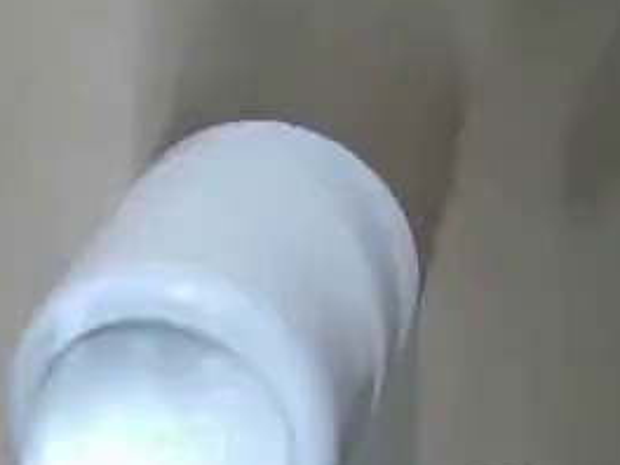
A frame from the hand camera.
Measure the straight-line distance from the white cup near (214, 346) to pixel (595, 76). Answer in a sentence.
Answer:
The distance of the white cup near (214, 346) from pixel (595, 76) is about 11.1 cm.
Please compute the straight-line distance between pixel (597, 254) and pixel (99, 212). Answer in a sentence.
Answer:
Measured in 3D, the distance from pixel (597, 254) to pixel (99, 212) is 11.8 cm.
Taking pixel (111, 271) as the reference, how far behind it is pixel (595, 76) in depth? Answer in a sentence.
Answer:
Taking pixel (111, 271) as the reference, pixel (595, 76) is farther away by 5.6 cm.
